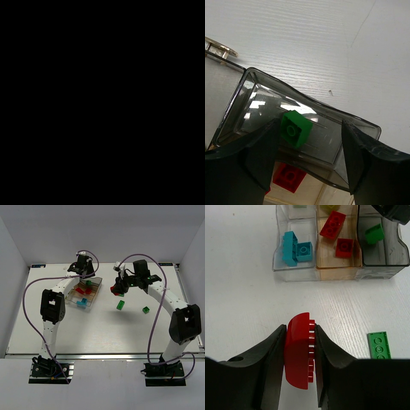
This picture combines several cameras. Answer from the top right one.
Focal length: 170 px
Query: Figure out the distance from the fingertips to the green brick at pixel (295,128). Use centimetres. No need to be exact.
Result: 5 cm
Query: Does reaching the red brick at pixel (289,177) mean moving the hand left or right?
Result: left
